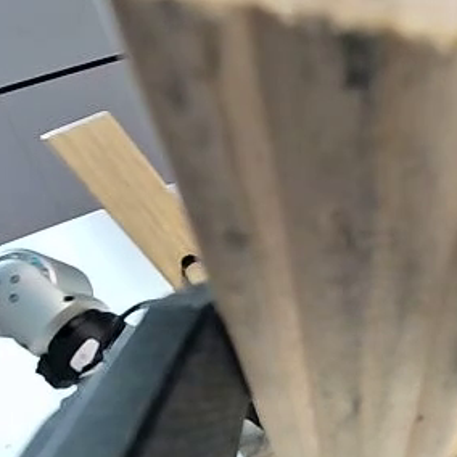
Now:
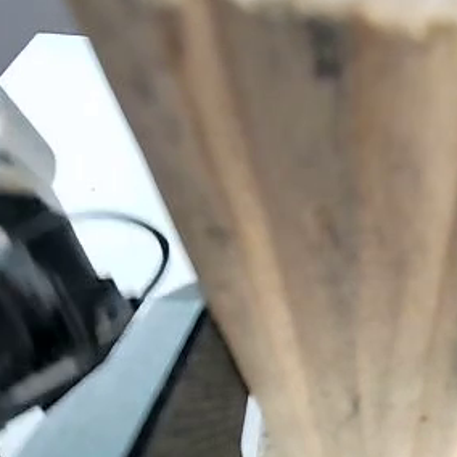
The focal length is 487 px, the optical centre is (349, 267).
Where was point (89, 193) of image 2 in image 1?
hidden
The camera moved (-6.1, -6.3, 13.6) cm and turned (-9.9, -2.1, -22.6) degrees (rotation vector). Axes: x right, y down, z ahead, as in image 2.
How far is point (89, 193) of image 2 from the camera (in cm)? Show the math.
Match in image 1: hidden, so can't triangulate
Depth by eye: about 36.9 cm
